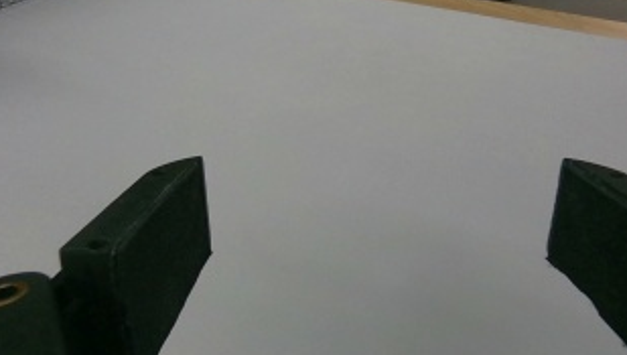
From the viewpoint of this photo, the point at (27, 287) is 2.6 inches away.
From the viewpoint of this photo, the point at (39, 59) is 13.4 inches away.
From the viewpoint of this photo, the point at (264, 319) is 7.2 inches away.
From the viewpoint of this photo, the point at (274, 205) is 9.0 inches away.
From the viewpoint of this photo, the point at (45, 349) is 2.1 inches away.
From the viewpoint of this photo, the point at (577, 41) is 14.3 inches away.
